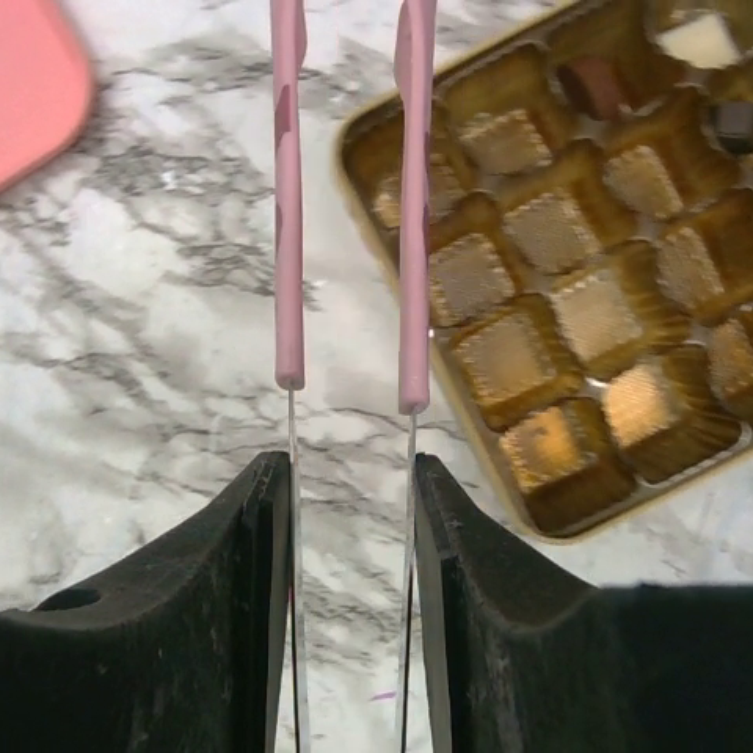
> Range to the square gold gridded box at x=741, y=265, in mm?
273 millimeters
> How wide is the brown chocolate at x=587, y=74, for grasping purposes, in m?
0.021 meters
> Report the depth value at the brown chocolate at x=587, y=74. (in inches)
10.2 inches
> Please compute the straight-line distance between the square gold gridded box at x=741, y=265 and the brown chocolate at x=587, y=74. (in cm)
9.8 centimeters
